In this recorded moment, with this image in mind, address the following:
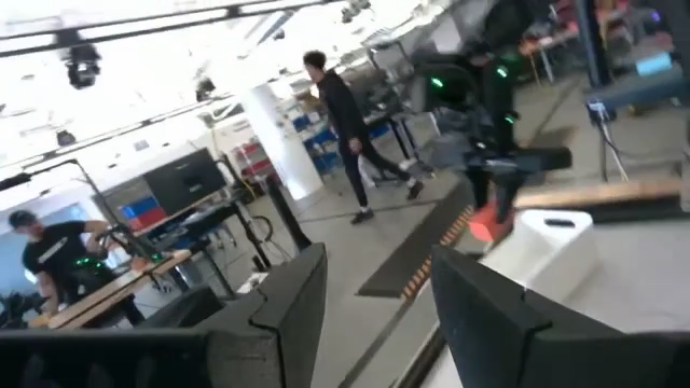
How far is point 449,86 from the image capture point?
0.432 meters

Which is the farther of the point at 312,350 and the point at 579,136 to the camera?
the point at 579,136

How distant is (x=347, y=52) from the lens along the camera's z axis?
5292 mm

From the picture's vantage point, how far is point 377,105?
188.07 inches

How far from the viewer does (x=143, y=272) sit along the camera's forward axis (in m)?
2.543

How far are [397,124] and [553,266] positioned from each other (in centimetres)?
460.7

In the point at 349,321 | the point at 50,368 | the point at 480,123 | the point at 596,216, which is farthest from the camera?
the point at 349,321

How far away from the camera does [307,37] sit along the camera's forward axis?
16.743ft

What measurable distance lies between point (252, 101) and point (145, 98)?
148.2 cm

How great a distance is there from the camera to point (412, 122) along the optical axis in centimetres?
522.8

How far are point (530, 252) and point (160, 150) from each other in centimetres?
537.9

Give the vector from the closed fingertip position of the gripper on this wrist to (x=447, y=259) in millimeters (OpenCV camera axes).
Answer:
(16, -3, -17)

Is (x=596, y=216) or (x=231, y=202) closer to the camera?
(x=596, y=216)

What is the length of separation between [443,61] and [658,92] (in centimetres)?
76.0

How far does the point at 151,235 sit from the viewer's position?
3.305 metres

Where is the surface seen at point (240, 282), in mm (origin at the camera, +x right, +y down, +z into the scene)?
(-1127, 900, 3665)

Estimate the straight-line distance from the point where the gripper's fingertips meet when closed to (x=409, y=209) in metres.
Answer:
3.791

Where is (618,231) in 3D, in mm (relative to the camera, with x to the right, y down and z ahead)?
(482, 60, 617)

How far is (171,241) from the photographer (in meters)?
3.265

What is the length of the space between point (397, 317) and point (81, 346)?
2.291 meters

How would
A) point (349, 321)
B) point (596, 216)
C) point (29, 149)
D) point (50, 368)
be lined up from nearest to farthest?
point (50, 368)
point (596, 216)
point (349, 321)
point (29, 149)

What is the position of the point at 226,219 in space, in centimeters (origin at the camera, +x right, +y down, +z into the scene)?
(-128.1, 23.2, 368.8)

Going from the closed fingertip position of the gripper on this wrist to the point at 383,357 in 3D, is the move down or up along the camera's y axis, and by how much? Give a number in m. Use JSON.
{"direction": "down", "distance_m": 0.850}

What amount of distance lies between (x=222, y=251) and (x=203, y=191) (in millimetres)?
1484

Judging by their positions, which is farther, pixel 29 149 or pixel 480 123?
pixel 29 149

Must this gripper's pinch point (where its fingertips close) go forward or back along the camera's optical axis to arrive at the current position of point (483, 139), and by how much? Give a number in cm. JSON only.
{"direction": "forward", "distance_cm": 32.2}

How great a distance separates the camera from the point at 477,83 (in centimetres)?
43.1
